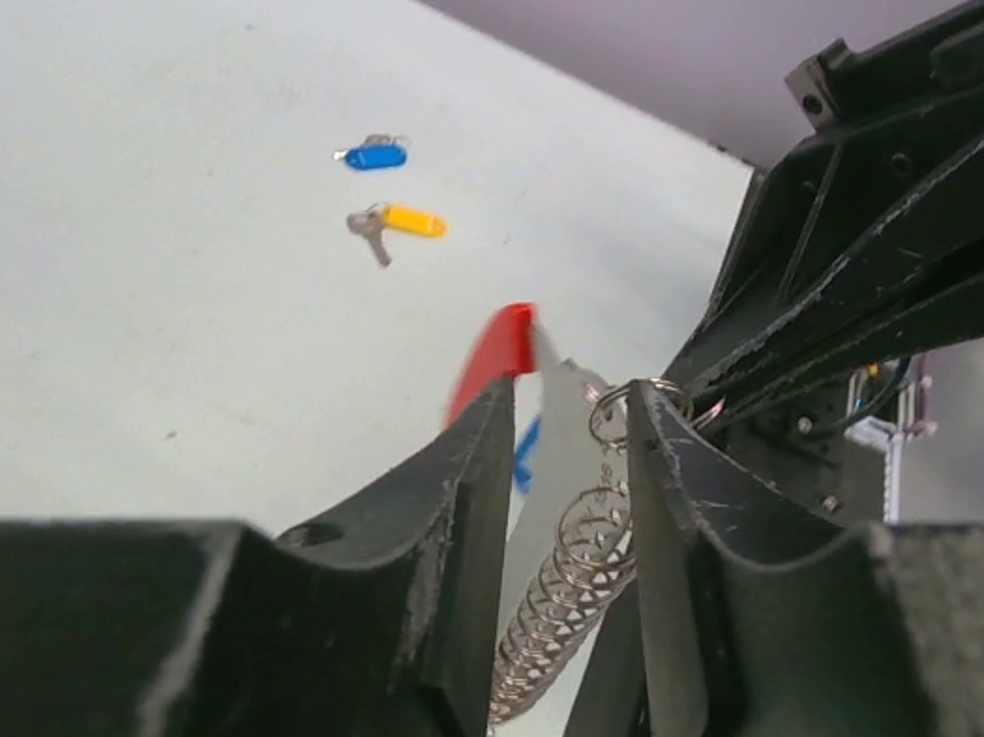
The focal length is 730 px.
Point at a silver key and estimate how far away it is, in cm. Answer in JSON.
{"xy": [368, 225], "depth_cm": 52.9}
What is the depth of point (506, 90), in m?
0.70
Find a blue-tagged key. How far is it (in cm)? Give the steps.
Position in the image: (385, 150)
Edges: (336, 152), (405, 152)
Span in pixels = 405 - 336 = 69 px
Actual span ≈ 5.4 cm
Depth = focal length * actual span / span in pixels = 730 * 5.4 / 69 = 57.1 cm
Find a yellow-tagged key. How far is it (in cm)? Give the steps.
Position in the image: (413, 222)
Edges: (380, 213), (445, 230)
Span in pixels = sqrt((445 - 380)^2 + (230 - 213)^2) = 67 px
Actual span ≈ 4.9 cm
Depth = focal length * actual span / span in pixels = 730 * 4.9 / 67 = 53.4 cm
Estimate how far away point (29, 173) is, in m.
0.47
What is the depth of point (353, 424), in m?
0.42
